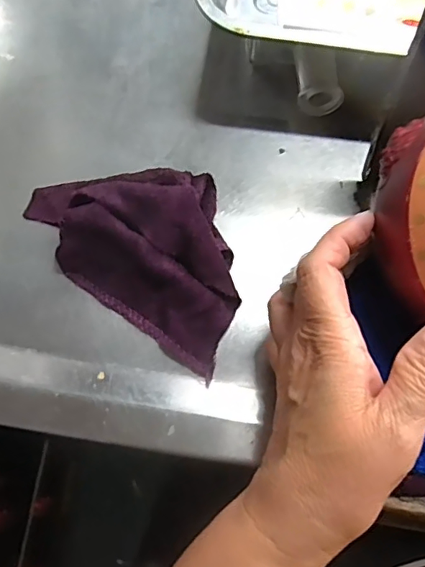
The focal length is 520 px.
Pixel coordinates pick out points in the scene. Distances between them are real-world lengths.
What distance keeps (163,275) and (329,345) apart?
12.9 cm

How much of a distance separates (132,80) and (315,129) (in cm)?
14.3

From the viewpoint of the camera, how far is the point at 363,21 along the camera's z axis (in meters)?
0.338

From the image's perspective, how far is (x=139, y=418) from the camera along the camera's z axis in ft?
0.977

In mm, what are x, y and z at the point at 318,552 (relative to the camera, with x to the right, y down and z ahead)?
(43, 108, 210)

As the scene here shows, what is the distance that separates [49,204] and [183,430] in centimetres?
17.2

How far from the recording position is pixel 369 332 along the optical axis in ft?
0.877

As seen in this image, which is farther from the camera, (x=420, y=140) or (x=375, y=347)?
(x=375, y=347)

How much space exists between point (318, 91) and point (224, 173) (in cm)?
8.5

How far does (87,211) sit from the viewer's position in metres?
0.316

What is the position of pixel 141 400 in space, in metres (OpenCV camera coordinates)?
(-0.041, 0.067, 0.302)

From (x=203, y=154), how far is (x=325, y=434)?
221 millimetres

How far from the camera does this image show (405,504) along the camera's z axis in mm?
247

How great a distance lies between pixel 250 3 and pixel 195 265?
183 millimetres

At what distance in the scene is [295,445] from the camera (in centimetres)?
21.6

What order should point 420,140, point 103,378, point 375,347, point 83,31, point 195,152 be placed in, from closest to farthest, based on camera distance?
1. point 420,140
2. point 375,347
3. point 103,378
4. point 195,152
5. point 83,31

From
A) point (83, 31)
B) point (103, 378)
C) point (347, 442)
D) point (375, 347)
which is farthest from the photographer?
point (83, 31)

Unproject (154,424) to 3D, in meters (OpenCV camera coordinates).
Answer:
(-0.033, 0.080, 0.297)

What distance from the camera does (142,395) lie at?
0.996 feet

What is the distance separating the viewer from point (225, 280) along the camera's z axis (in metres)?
0.317

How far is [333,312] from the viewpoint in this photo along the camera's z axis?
0.224 meters

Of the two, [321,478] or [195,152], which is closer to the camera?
[321,478]

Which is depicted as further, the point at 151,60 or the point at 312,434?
the point at 151,60
